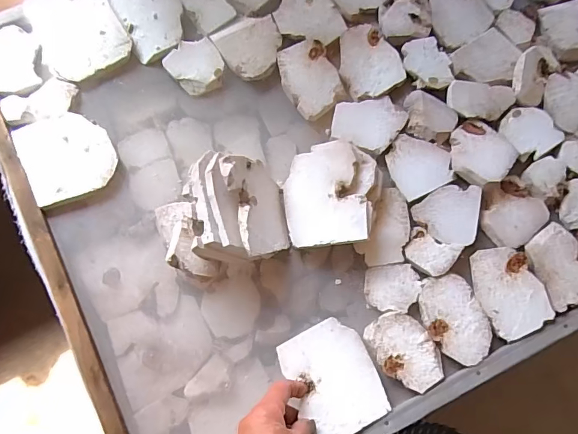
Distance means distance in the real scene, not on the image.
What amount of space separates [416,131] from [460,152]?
0.191ft

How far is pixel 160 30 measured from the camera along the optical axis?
0.565 meters

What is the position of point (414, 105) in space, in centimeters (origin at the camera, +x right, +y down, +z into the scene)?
(15.7, -13.9, 53.7)

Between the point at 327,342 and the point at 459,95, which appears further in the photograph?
the point at 459,95

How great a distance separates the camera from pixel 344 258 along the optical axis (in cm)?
55.7

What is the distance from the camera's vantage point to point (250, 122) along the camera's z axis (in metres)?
0.594

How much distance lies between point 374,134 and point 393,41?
127mm

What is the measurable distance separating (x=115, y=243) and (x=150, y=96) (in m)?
0.203

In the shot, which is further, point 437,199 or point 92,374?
point 437,199

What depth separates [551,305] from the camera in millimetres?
474

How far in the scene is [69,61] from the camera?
0.555 meters

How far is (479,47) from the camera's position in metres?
0.558

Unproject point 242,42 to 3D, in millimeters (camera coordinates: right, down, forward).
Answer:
(-61, -227, 563)

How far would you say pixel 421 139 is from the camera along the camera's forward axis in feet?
1.730

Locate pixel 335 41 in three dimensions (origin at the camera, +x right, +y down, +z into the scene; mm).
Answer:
(61, -228, 561)

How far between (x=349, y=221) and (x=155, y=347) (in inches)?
10.84

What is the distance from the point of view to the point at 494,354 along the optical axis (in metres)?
0.468

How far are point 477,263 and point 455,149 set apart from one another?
13.8cm

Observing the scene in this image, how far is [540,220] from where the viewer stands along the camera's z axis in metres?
0.507

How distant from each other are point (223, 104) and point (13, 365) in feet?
2.931
